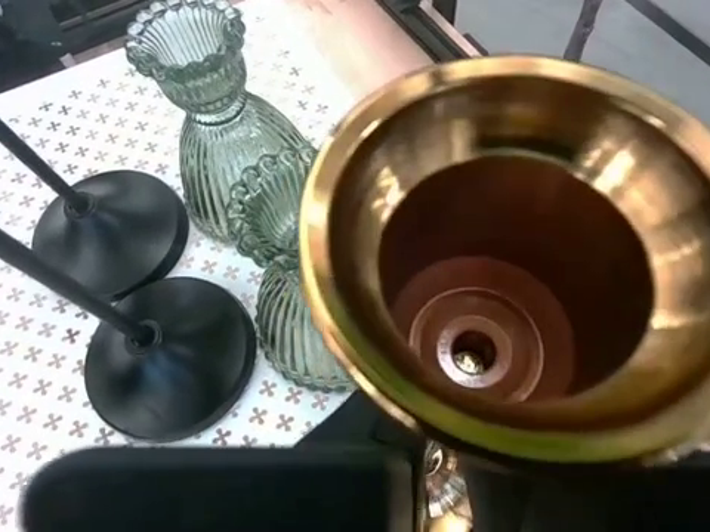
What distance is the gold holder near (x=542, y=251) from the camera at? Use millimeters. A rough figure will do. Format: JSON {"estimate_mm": 89}
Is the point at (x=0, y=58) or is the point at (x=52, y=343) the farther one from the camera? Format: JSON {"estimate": "point at (x=0, y=58)"}
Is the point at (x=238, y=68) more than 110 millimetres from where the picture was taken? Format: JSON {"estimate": true}
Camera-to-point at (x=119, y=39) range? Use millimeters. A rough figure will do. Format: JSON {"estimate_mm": 521}
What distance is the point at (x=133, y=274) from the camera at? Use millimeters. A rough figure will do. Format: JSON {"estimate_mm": 214}
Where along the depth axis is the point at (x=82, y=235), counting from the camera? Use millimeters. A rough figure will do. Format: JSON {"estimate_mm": 211}
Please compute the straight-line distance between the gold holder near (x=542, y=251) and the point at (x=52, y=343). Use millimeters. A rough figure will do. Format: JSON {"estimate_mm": 209}
